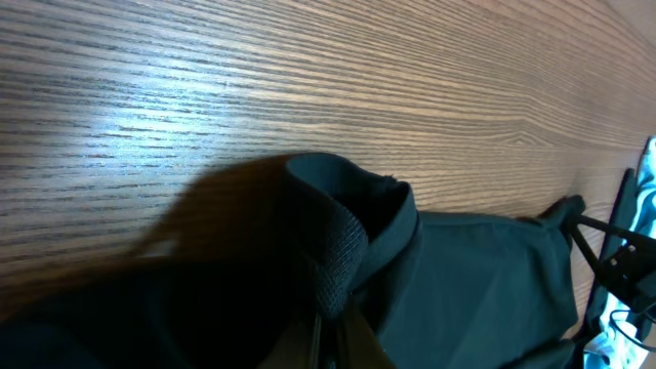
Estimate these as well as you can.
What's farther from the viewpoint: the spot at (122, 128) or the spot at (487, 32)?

the spot at (487, 32)

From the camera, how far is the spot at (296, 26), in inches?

around 6.3 inches

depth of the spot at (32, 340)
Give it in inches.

around 4.4 inches

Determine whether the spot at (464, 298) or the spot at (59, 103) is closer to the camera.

the spot at (59, 103)

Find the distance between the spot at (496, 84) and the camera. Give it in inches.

around 10.8 inches

